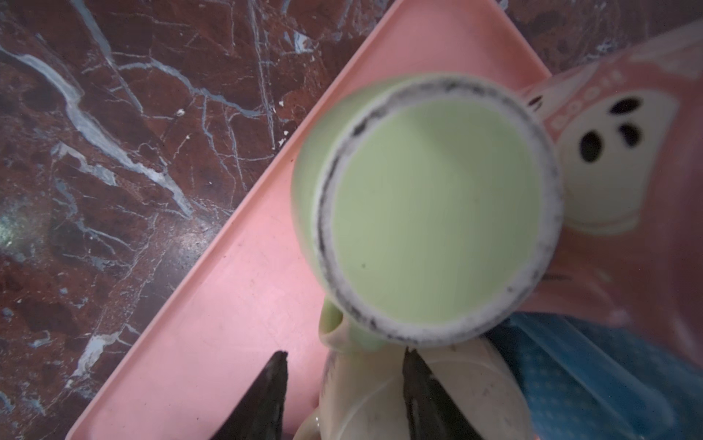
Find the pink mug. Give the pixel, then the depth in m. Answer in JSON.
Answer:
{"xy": [616, 171], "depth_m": 0.058}

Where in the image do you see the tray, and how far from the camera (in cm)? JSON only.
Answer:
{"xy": [212, 323], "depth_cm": 16.5}

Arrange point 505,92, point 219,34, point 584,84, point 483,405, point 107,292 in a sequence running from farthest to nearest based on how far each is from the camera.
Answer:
point 107,292 → point 219,34 → point 483,405 → point 584,84 → point 505,92

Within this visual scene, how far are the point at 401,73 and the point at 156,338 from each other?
0.721 feet

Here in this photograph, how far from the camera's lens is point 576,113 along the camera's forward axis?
70 millimetres

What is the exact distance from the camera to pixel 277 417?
82mm

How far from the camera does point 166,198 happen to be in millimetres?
151

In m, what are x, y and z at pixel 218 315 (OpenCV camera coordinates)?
(-0.082, 0.058, 0.164)

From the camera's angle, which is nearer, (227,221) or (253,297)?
(227,221)

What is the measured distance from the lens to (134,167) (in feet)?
0.48

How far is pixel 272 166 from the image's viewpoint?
141 millimetres

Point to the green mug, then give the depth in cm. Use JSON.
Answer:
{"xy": [433, 198], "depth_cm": 5.5}

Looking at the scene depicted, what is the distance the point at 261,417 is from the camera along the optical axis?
0.07m

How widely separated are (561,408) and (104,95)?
0.28 meters

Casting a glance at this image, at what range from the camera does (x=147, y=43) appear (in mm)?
136

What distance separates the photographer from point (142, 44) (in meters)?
0.14

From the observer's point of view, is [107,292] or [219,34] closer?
[219,34]

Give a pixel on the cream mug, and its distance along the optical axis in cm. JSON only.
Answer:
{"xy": [372, 400], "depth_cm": 9.9}

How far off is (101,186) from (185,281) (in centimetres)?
7.2

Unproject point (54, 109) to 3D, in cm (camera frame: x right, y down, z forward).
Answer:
(-16.1, -5.9, 13.9)

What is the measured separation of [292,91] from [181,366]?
0.604 feet
